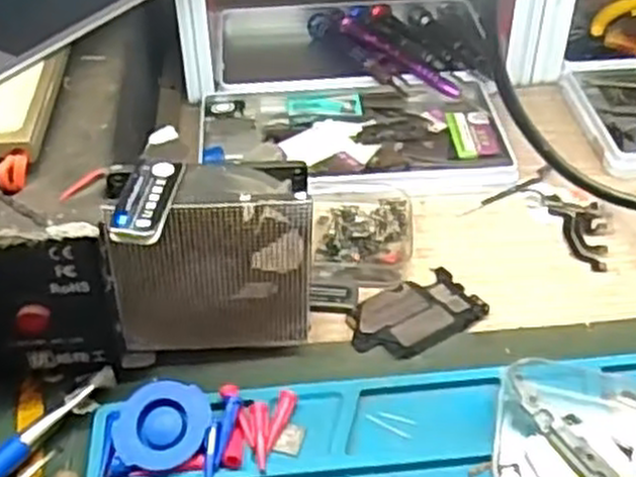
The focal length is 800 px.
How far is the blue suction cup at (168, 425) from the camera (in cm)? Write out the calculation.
Endpoints: (112, 424), (212, 424)
Real span ≈ 3.9 cm
Span in pixels = 212 − 112 = 100 px
Distance = focal length × real span / span in pixels = 800 × 3.9 / 100 = 31.2 cm
